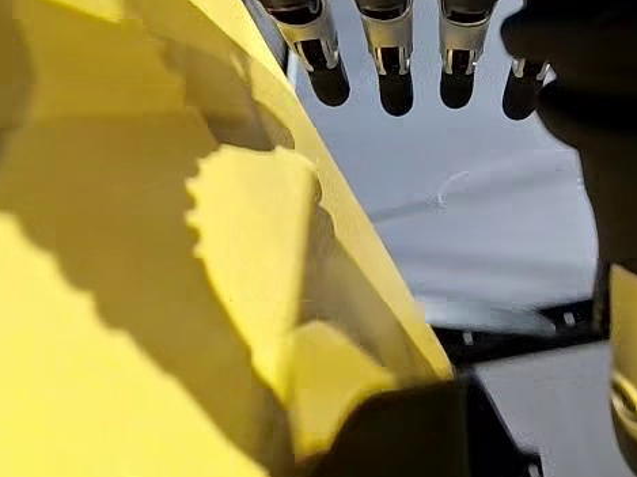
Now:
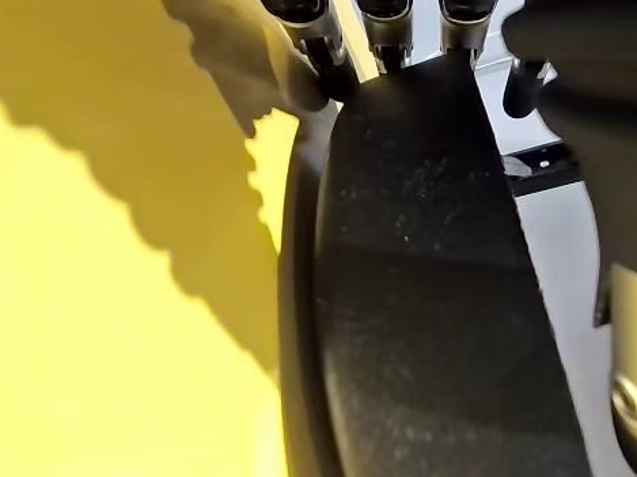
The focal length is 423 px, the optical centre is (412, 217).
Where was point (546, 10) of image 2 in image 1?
on the gripper
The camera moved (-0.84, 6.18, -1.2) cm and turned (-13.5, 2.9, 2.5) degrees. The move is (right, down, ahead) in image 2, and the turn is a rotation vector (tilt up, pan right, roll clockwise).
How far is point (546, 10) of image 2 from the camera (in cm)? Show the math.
Match in image 1: it moves with the camera, so can't triangulate
Depth by eye ≈ 5.9 cm
